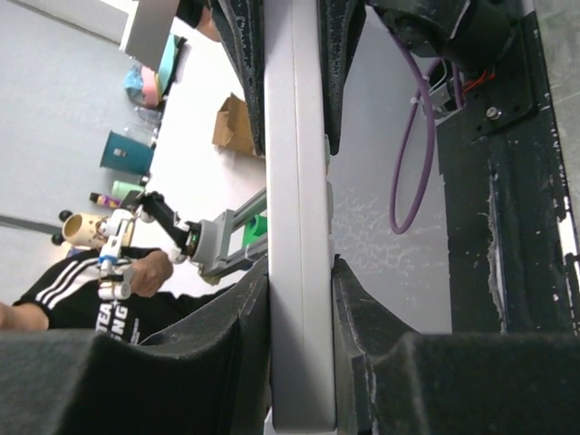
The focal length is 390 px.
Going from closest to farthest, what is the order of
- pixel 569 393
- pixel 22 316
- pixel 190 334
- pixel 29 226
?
pixel 569 393 < pixel 190 334 < pixel 22 316 < pixel 29 226

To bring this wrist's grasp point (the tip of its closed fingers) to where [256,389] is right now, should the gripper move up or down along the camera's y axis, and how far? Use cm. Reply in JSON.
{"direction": "down", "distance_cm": 2.6}

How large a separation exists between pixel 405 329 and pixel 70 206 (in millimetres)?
2908

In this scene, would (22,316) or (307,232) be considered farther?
(22,316)

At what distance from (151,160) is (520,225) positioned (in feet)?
8.755

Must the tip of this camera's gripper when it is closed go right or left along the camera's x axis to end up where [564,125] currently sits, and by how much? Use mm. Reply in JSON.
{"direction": "right", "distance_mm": 224}

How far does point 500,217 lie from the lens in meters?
0.340

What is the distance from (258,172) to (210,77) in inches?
32.12

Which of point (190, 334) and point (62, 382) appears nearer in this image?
point (62, 382)

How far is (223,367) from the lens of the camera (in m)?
0.070

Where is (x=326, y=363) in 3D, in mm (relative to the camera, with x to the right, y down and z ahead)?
(11, 43, 115)

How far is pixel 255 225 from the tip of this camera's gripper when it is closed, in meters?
0.773

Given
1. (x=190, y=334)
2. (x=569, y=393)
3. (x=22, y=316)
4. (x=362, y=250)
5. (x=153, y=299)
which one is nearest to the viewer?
(x=569, y=393)

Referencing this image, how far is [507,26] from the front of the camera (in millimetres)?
363

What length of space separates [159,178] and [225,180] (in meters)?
0.443

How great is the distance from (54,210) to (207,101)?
4.119ft

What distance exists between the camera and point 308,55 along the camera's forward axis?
0.417 feet

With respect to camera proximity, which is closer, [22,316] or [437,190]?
[437,190]

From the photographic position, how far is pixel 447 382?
0.030 metres

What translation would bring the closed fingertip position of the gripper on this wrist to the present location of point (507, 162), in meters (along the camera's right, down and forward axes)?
(0.196, -0.069, 0.198)

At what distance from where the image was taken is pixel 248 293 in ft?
0.349

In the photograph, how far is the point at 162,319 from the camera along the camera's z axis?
111.2 cm

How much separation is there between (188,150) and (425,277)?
2620 millimetres

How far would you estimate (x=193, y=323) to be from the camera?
3.38 inches

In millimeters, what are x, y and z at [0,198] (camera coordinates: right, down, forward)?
(-1736, -113, 2479)

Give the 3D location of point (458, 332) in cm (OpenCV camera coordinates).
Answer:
(15.3, 10.4, 34.6)

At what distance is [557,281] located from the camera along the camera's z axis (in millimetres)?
282
